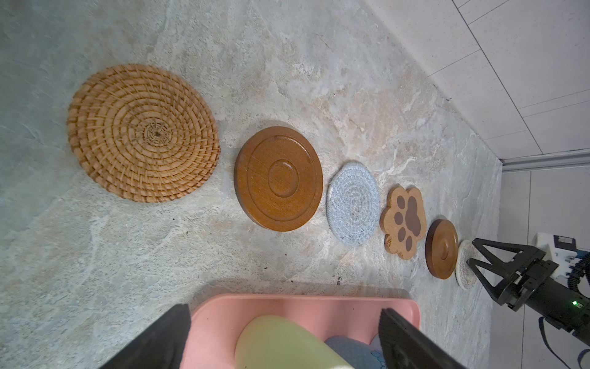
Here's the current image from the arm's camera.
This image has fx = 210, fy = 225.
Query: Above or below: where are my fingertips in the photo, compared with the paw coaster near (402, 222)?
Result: below
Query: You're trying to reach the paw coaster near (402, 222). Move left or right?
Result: right
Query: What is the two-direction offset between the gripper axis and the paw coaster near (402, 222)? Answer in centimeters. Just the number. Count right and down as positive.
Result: (20.3, 10.9)
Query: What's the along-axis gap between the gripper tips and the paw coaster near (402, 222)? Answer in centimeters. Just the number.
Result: 23.3
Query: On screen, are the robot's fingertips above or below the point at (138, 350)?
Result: above
